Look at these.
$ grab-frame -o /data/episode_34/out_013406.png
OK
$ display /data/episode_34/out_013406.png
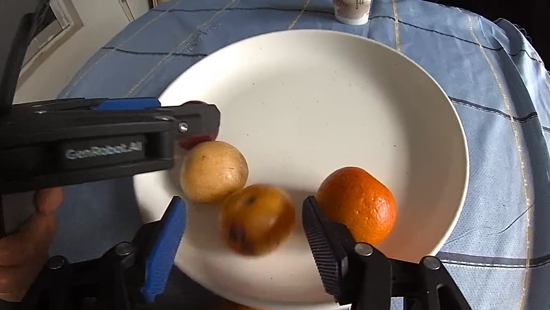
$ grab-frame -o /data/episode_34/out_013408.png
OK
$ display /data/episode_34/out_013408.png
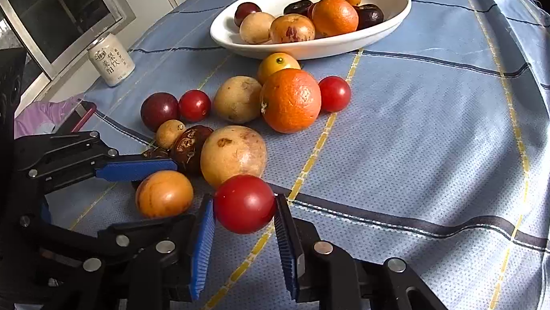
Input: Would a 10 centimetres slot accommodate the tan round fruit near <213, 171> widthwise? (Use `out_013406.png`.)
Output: Yes.
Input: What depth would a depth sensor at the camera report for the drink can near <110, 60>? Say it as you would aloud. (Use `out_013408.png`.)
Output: Thirty-seven centimetres.
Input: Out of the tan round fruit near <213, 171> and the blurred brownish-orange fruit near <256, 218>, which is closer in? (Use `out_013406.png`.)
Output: The blurred brownish-orange fruit.
